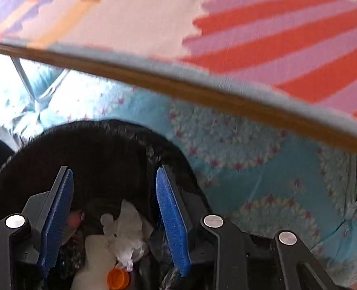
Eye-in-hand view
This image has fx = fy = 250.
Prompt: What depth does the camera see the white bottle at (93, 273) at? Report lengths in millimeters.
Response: 298 mm

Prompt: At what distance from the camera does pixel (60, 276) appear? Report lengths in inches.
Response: 11 in

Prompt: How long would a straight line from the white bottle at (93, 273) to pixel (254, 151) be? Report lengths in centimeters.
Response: 31 cm

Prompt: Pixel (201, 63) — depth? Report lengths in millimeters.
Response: 155 mm

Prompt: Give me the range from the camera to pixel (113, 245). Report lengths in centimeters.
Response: 33 cm

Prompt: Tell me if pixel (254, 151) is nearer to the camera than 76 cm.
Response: Yep

